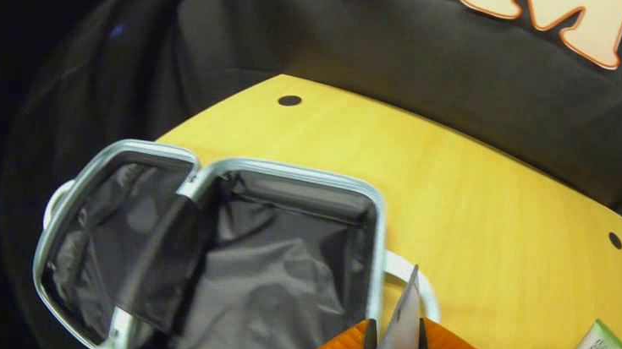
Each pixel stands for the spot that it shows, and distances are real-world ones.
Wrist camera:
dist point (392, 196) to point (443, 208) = 8.5 cm.
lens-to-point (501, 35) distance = 35.0 cm.
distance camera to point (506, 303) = 24.6 cm.
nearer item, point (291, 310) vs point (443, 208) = Point (291, 310).
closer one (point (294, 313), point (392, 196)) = Point (294, 313).
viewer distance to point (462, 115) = 50.7 cm.
